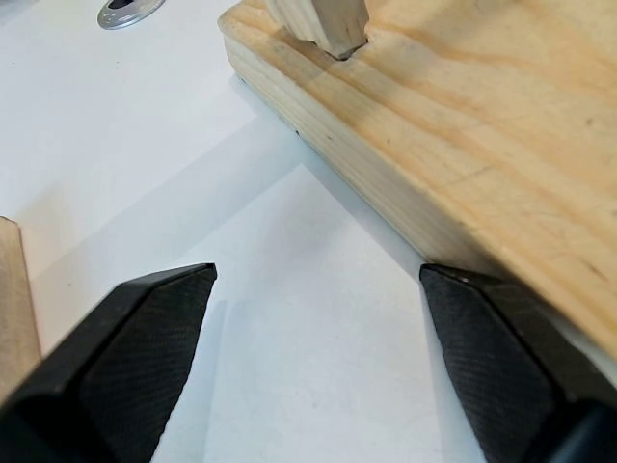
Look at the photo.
Operator: how far away is pixel x=311, y=335 from the camera in this shot
Robot: 0.095 m
Operator: Measure pixel x=59, y=267 to pixel x=298, y=183, straight line.
Robot: 0.110 m
Operator: What depth would a depth sensor at the camera report for pixel x=316, y=212?
Robot: 0.113 m
Operator: From this vantage point, how far off is pixel x=59, y=267?
Robot: 0.127 m
Operator: How far is pixel x=294, y=279 from pixel x=316, y=212?
Robot: 0.028 m
Operator: I need to know which is nearer the camera, pixel x=298, y=183 or pixel x=418, y=226.
Robot: pixel x=418, y=226
Operator: Roughly how far is pixel x=572, y=46 from pixel x=418, y=226 in the actual scene?
Robot: 0.071 m
Operator: So how far away from us is pixel x=294, y=279 in this picture?
Robot: 0.104 m
